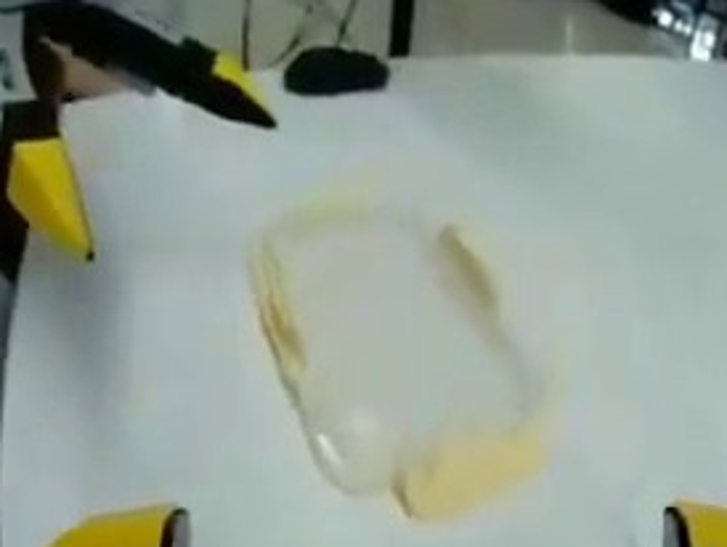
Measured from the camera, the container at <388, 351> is 10.7 inches away.
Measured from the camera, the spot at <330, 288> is 11.9 inches away.
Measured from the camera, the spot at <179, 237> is 13.0 inches away.
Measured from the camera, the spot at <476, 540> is 7.8 inches away.
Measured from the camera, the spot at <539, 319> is 11.5 inches away.
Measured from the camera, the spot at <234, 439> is 9.0 inches away.
